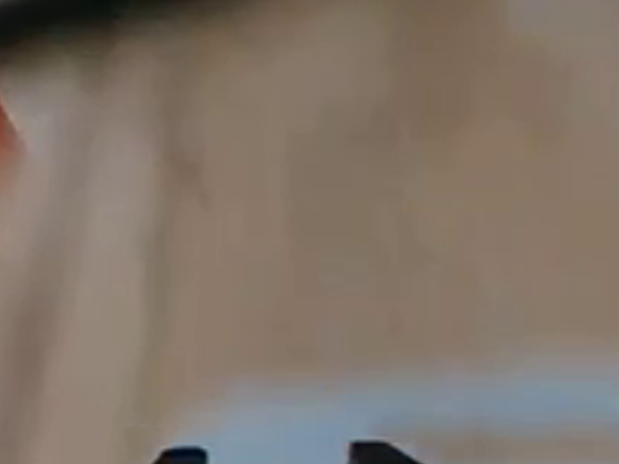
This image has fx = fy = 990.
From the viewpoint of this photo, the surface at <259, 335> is 0.35 m away.
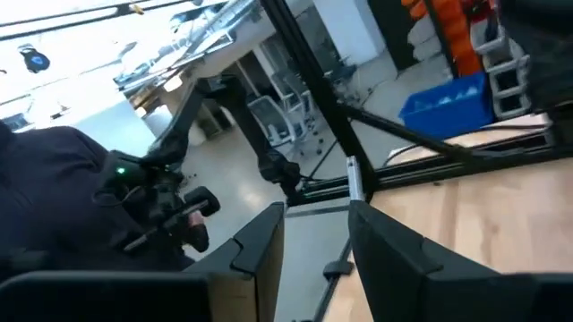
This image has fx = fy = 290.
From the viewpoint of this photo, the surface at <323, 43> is 5.01 m away.
